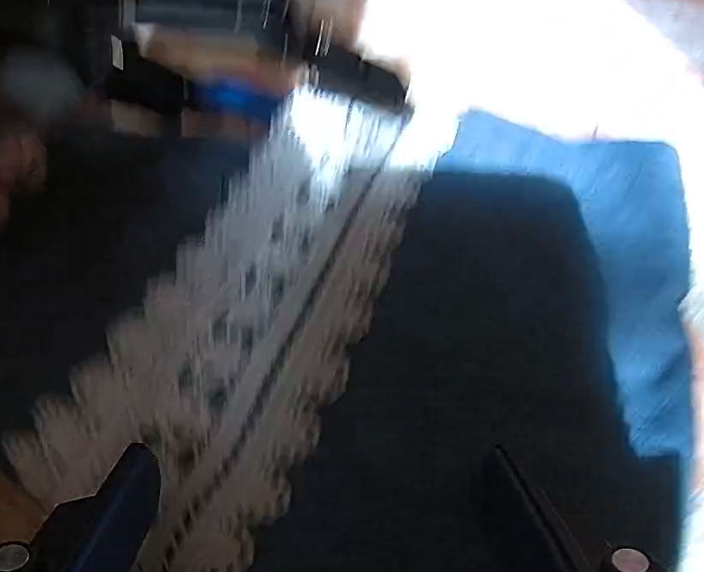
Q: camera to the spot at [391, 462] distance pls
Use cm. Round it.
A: 14
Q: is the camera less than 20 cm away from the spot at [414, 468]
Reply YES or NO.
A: YES
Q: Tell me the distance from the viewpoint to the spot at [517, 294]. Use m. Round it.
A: 0.18
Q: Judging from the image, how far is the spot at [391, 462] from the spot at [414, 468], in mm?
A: 7
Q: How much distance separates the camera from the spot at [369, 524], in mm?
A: 132
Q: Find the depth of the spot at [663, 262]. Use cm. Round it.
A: 18
